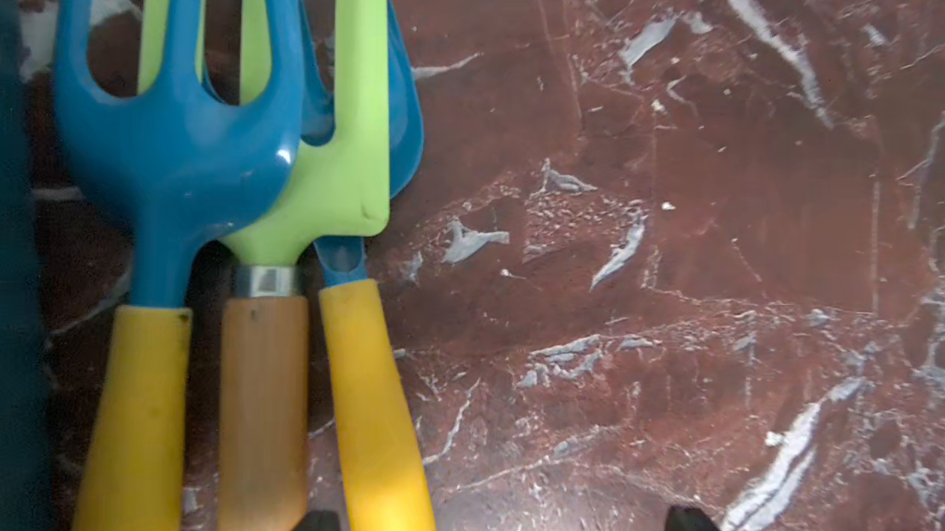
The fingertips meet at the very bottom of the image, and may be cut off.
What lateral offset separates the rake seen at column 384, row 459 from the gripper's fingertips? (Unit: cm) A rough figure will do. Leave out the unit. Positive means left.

+3

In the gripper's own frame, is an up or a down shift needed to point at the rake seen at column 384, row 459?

down

